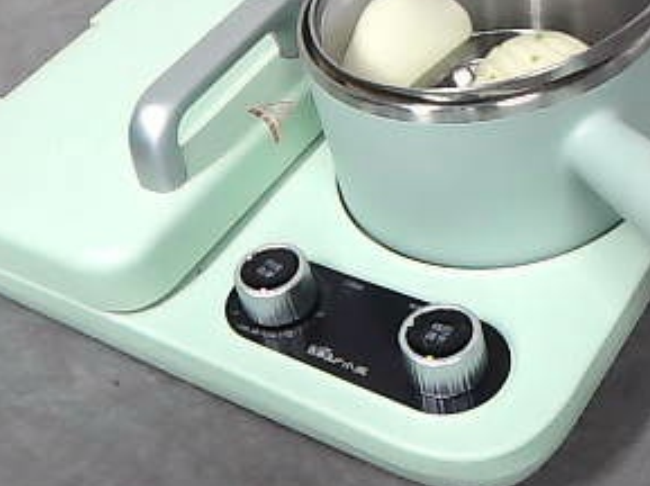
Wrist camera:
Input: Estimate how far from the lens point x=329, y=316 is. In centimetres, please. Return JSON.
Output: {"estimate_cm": 43.4}
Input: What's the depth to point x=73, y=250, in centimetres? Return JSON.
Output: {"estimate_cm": 45.8}
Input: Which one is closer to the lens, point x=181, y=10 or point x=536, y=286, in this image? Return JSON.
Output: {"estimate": "point x=536, y=286"}
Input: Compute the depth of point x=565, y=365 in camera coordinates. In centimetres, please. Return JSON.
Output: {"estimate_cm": 39.3}
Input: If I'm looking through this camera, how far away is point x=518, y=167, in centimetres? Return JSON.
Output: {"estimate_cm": 39.6}
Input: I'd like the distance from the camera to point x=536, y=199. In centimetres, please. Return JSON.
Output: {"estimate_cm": 40.8}
